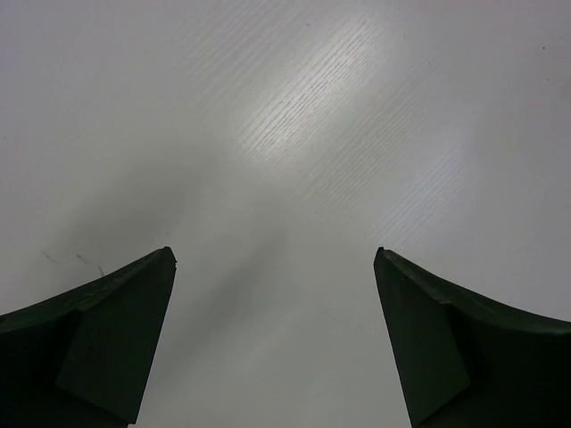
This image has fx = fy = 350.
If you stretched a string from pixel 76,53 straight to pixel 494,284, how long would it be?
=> 15.4 in
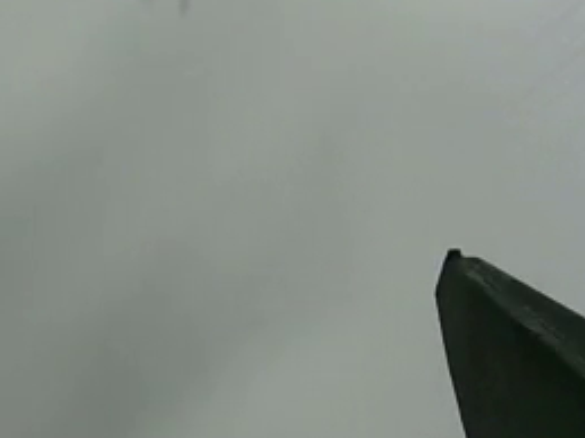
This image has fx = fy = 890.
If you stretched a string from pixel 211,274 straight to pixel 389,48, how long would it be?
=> 4.7 in
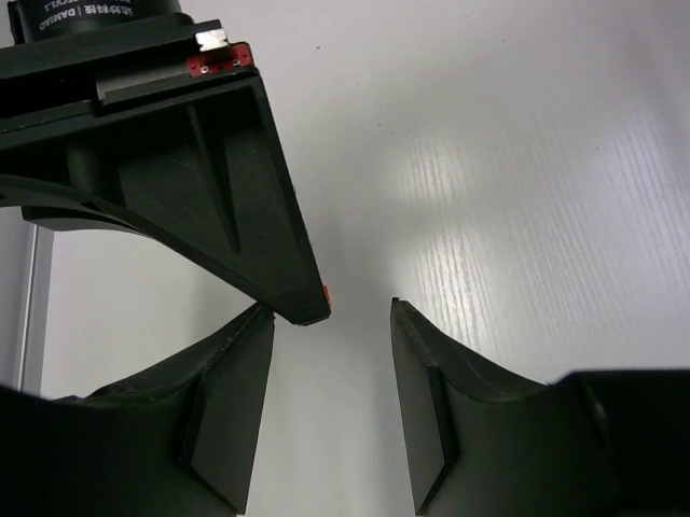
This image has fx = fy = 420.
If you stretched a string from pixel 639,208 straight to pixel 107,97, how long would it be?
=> 12.0 in
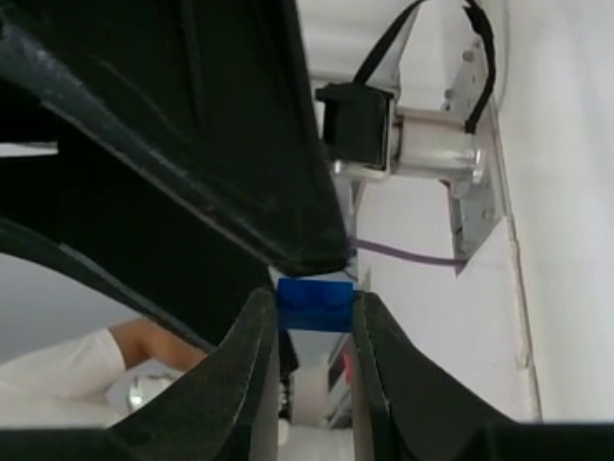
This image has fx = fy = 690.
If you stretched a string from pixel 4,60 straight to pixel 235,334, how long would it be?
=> 2.9 in
